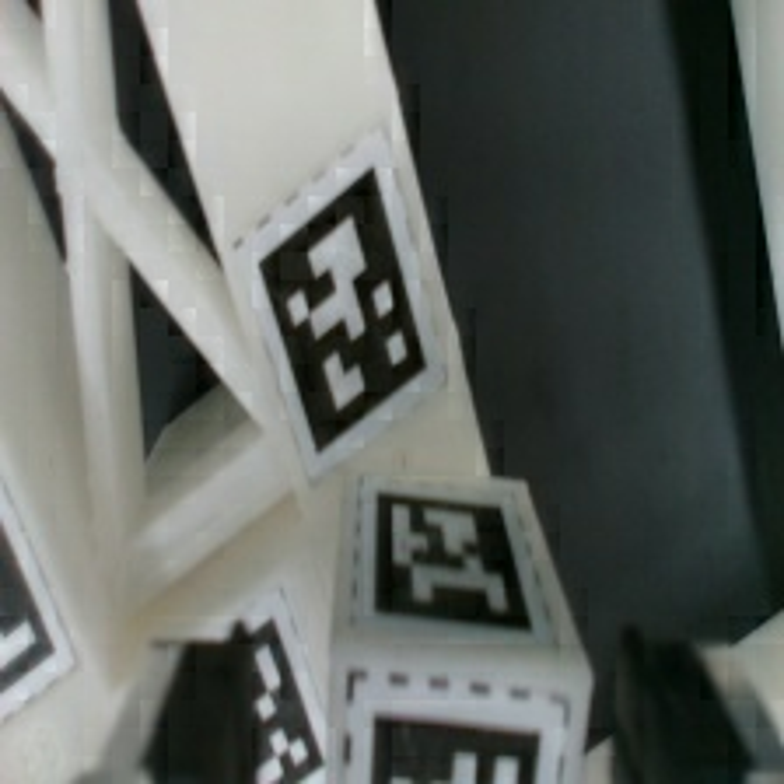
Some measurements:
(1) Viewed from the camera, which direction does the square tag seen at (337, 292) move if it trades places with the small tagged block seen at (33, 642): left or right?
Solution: left
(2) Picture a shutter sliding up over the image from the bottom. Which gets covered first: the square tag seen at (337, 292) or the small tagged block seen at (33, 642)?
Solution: the small tagged block
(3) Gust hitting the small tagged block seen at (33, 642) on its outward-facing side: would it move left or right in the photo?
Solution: right
